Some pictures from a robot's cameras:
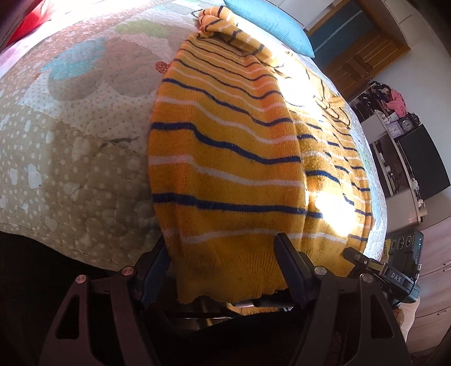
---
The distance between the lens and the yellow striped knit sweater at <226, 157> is 117 mm.
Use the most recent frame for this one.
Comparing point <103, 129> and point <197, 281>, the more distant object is point <197, 281>.
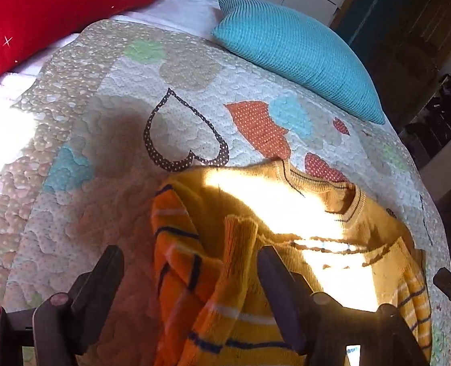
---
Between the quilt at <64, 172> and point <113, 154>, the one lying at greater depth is point <113, 154>.
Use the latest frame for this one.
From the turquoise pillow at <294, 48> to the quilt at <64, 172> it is 433 mm.
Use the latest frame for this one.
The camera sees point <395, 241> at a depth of 310 mm.
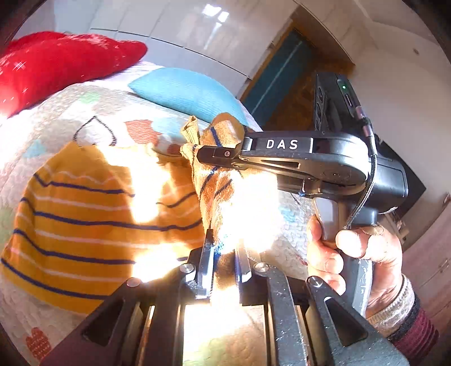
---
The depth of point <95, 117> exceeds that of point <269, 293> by 242 mm.
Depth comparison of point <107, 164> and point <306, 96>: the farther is point <306, 96>.
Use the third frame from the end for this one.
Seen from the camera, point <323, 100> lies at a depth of 299 mm.
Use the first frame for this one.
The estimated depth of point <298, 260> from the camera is 81 mm.
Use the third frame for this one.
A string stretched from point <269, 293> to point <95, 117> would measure 454 mm.
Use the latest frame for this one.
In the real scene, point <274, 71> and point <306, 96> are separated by 728 mm, point to point.
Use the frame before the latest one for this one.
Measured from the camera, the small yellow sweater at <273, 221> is 246 mm away.
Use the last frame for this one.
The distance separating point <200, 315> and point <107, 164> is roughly 252 mm.
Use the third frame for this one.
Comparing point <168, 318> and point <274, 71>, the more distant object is point <274, 71>.
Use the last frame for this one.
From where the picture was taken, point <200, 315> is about 153 mm away.
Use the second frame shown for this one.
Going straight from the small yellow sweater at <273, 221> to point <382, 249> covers 162 mm.
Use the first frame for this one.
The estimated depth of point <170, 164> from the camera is 96 mm.
